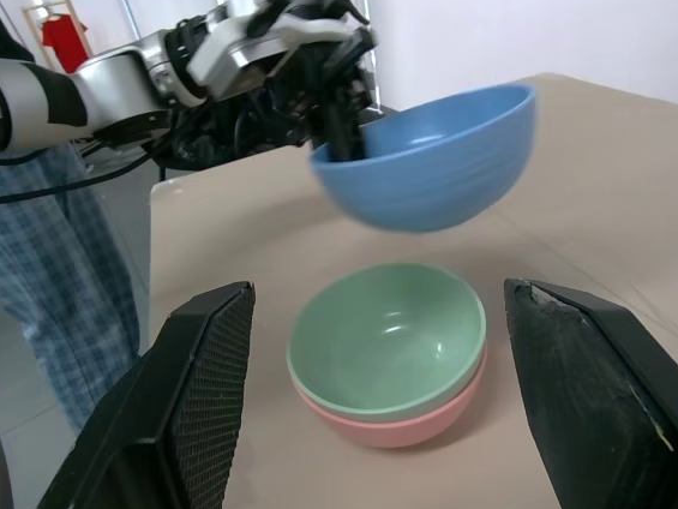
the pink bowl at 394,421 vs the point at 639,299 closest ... The pink bowl at 394,421.
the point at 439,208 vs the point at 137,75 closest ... The point at 439,208.
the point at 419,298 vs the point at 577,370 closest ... The point at 577,370.
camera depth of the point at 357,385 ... 344mm.
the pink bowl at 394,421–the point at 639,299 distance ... 248mm.
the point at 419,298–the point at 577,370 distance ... 296mm.
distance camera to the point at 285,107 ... 331mm.
